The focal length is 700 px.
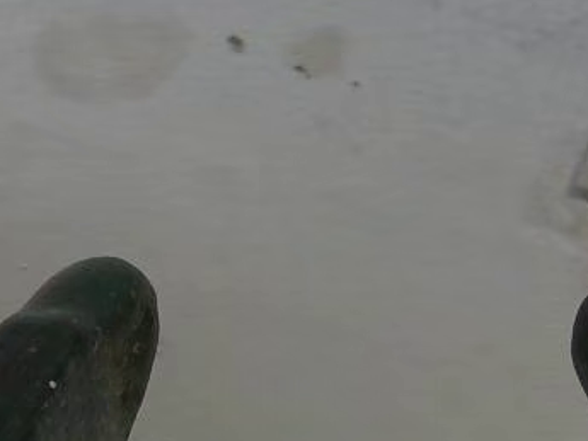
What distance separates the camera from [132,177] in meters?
0.357

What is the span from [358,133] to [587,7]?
4.62 inches

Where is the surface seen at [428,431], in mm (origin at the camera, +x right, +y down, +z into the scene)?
(80, 126, 403)

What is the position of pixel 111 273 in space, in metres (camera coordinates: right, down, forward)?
(-0.025, 0.007, 0.095)

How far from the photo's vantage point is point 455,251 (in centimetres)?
35.7

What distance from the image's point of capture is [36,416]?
0.210ft

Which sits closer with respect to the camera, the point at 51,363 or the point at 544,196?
the point at 51,363

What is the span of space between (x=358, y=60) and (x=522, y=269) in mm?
139

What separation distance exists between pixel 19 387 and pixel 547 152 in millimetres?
309

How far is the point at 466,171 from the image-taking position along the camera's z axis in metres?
0.340

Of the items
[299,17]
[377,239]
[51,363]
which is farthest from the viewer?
[377,239]

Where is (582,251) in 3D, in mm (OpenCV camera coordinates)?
(149, 16, 350)

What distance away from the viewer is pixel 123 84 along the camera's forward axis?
33.8cm

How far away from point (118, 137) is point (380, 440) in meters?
0.231

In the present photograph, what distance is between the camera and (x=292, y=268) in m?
0.369

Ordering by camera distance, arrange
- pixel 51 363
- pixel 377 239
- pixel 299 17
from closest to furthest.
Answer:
pixel 51 363 → pixel 299 17 → pixel 377 239

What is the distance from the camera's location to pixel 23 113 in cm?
34.8

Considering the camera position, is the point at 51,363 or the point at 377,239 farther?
the point at 377,239

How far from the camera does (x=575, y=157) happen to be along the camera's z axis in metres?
0.331

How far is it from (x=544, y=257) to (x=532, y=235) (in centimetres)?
1.5

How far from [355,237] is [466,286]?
0.066 m

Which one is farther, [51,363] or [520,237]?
[520,237]

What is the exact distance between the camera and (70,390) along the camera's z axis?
7.0 centimetres
